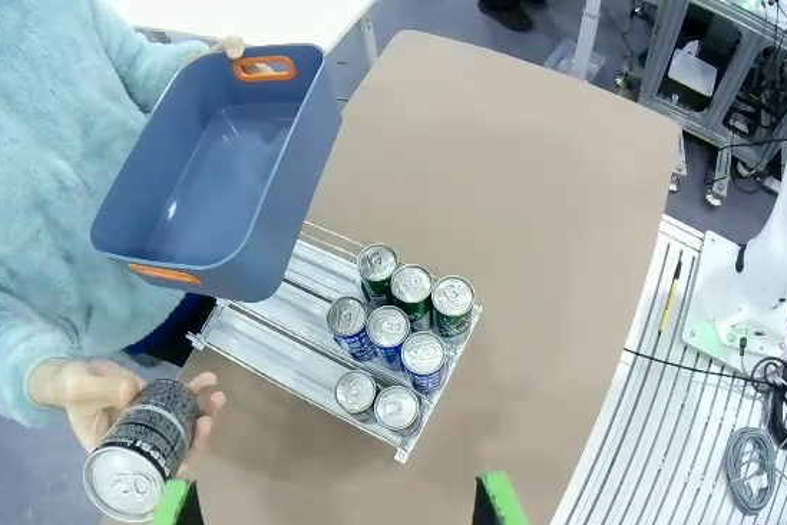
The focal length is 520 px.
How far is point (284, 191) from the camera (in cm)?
48.9
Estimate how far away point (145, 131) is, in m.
0.545
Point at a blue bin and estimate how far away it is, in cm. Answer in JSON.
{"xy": [208, 202], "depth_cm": 60.4}
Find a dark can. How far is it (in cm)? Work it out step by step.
Location: (412, 281)
Edge pixels: (393, 297), (430, 297)
Size in pixels = 430 - 393 = 37 px
Physical size ≈ 4.5 cm
Depth = focal length × physical size / size in pixels = 520 × 4.5 / 37 = 63.2 cm
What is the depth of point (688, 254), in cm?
83.0
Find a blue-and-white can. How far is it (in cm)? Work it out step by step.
Location: (389, 324)
Edge pixels: (368, 333), (403, 340)
Size in pixels = √((403 - 368)² + (340 - 333)²) = 36 px
Physical size ≈ 4.2 cm
Depth = focal length × physical size / size in pixels = 520 × 4.2 / 36 = 60.7 cm
